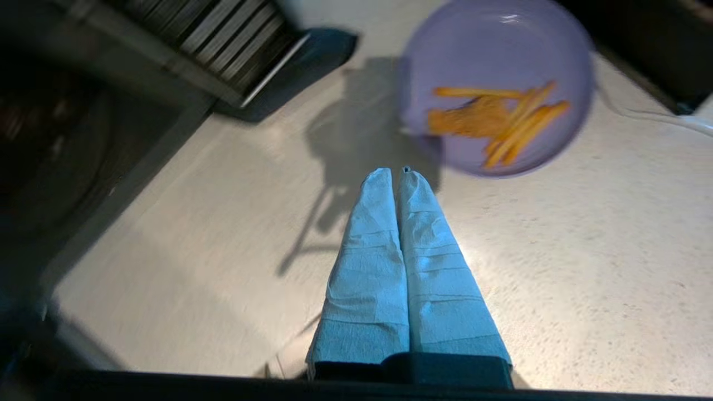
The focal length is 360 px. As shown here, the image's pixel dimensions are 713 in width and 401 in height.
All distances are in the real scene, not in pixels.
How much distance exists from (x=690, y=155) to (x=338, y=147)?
37.3 cm

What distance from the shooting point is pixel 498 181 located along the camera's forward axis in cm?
39.2

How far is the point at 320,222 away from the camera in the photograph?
0.413m

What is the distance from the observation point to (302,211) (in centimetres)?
41.5

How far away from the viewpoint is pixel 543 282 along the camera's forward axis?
385 mm

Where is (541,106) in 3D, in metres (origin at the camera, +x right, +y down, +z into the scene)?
(0.197, -0.102, 0.380)

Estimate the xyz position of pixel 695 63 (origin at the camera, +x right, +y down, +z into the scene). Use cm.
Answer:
(30.0, -12.3, 31.3)

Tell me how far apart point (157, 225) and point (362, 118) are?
11.07 inches

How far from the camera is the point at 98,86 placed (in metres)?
0.384

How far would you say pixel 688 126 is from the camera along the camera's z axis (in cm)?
36.8

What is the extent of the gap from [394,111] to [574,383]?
0.352 metres

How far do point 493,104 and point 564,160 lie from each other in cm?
10.4

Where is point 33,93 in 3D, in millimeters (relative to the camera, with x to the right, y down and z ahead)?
(-356, -119, 392)

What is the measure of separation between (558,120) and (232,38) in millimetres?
330

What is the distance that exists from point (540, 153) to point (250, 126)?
32.6 cm

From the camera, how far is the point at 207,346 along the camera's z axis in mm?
426

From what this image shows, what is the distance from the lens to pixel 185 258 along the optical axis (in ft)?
1.413

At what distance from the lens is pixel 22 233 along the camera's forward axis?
1.342 ft
